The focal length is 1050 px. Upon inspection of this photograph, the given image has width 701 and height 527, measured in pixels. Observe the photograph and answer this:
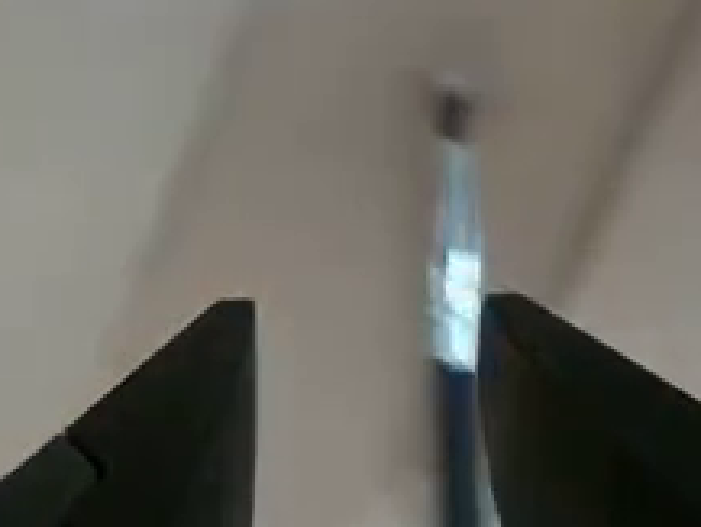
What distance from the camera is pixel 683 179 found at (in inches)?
5.57

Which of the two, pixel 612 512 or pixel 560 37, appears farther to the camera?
pixel 560 37

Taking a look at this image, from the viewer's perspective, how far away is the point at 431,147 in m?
0.145

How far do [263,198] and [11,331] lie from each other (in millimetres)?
47

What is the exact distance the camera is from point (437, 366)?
0.508ft

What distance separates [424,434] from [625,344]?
32 mm

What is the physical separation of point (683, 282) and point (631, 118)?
0.079 feet

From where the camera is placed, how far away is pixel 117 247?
6.13 inches

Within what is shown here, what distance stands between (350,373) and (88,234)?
4.4 centimetres

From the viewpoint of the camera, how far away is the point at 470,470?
15.9cm

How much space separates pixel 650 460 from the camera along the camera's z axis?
7.2cm

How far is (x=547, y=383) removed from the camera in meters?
0.086

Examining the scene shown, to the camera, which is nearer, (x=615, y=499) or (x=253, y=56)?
(x=615, y=499)

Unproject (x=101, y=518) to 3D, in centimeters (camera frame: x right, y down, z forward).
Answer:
(-1.5, 1.5, 6.3)

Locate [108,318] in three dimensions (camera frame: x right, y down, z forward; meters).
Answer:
(-0.037, 0.008, 0.160)

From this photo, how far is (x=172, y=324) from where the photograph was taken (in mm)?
159
